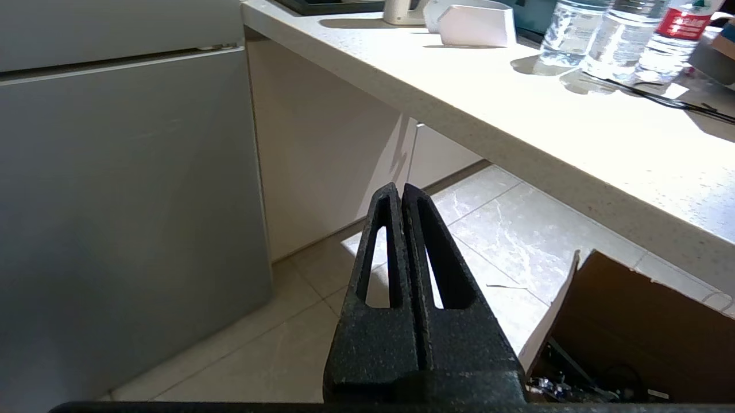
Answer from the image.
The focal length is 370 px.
- lens-to-surface at <691, 72> distance: 69 cm.
